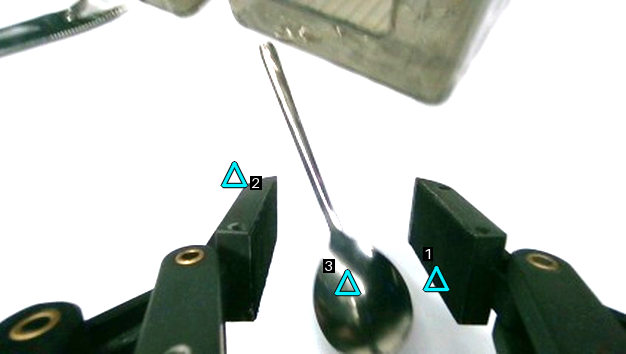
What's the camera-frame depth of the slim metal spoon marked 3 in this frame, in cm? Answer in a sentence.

The camera sees the slim metal spoon marked 3 at a depth of 10.6cm.

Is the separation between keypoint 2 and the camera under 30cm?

yes

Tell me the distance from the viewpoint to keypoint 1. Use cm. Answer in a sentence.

Along the camera's viewing axis, keypoint 1 is 8.7cm out.

